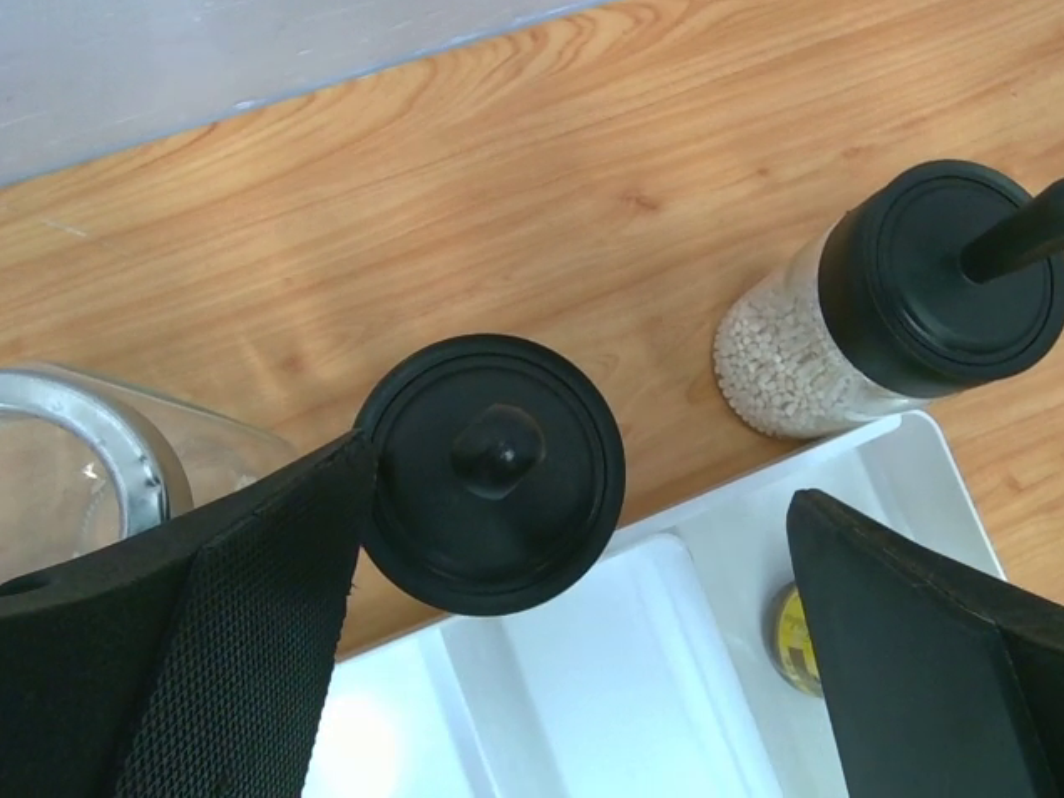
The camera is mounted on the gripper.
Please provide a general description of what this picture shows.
The picture shows dark gripper fingers over a wood-grain surface holding two black-lidded items, a clear container with a metallic rim, and a white tray with a small yellow-labelled item inside.

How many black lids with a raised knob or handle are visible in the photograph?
Two such black lids are visible.

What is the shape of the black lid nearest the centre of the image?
The lid is circular.

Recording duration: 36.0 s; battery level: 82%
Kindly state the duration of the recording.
36.0 s

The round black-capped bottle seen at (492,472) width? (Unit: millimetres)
53mm

